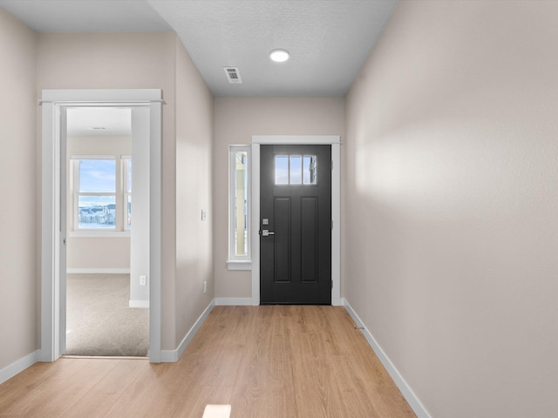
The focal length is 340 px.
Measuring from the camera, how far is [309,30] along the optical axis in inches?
103

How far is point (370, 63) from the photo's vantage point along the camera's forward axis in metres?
2.95

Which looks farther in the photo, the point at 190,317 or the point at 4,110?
the point at 190,317

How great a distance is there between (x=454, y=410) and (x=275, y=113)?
137 inches

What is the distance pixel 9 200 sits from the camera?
7.73 ft

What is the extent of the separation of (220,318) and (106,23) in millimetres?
2885

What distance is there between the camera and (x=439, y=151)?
66.5 inches

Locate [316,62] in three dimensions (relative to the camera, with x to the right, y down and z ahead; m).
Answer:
(0.36, -1.38, 3.18)

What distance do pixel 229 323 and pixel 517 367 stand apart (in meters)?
2.77

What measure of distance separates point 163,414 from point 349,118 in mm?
3334

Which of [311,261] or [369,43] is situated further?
[311,261]

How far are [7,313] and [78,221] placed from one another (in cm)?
461

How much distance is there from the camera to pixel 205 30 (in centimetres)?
261

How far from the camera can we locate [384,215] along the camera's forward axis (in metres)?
2.61

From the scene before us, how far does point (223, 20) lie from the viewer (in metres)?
2.48

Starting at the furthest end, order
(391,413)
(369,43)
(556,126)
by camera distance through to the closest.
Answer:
(369,43)
(391,413)
(556,126)

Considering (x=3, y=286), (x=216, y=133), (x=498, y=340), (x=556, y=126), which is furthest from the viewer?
(x=216, y=133)

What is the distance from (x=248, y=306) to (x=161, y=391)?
1.98 m

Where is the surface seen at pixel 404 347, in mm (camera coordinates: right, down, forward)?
(799, 881, 2146)

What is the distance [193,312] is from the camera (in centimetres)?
319

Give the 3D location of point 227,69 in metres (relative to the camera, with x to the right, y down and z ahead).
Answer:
(-0.51, -1.37, 3.32)

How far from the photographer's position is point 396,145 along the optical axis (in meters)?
2.34

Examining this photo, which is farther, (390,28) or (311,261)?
(311,261)
